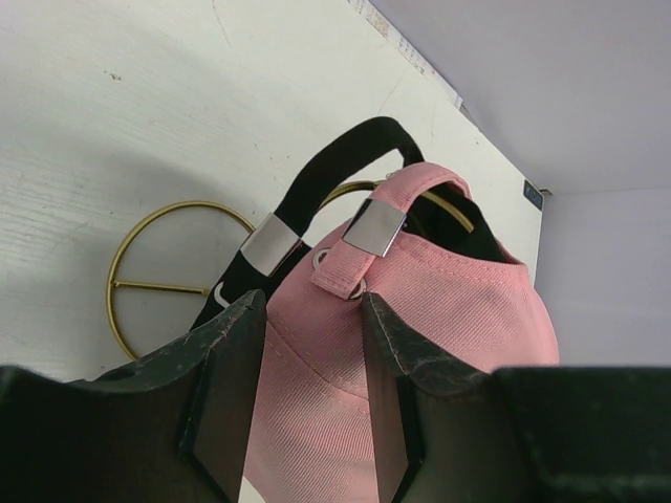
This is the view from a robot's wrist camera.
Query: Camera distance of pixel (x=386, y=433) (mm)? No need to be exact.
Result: Maybe 76 mm.
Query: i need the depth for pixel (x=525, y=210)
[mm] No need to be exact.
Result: Approximately 808 mm.
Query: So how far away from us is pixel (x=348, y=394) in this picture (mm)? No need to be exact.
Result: About 149 mm.
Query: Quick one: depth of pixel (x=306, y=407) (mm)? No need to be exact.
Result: Close to 151 mm.
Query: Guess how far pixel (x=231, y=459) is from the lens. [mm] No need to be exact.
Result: Looks like 95 mm.
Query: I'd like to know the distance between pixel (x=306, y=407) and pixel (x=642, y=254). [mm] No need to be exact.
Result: Close to 885 mm.
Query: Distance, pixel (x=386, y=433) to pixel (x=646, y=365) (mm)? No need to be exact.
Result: My estimate is 888 mm.
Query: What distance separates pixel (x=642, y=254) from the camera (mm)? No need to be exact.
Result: That's 786 mm.
